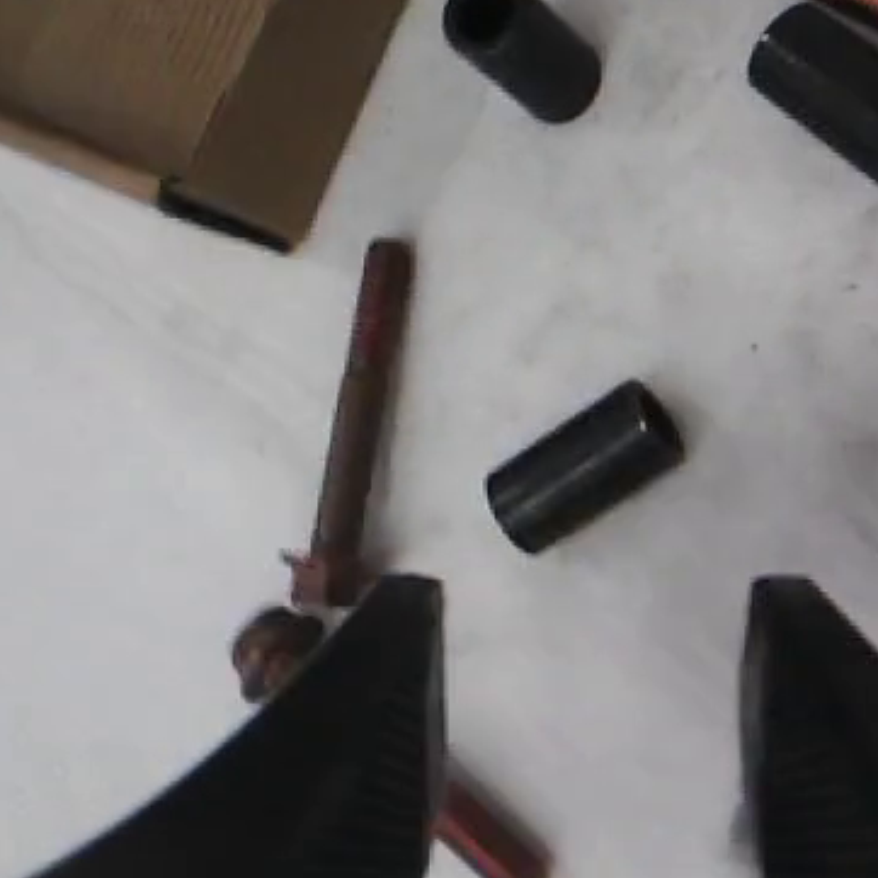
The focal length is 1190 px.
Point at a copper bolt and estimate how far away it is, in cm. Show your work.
Pixel: (328, 576)
Edges: (318, 603), (377, 242)
Span in pixels = √((377 - 318)² + (603 - 242)²) = 366 px
True span ≈ 7.4 cm
Distance = focal length × true span / span in pixels = 1190 × 7.4 / 366 = 24.1 cm
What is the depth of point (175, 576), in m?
0.266
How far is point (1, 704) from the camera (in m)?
0.281
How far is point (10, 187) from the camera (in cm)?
31.0
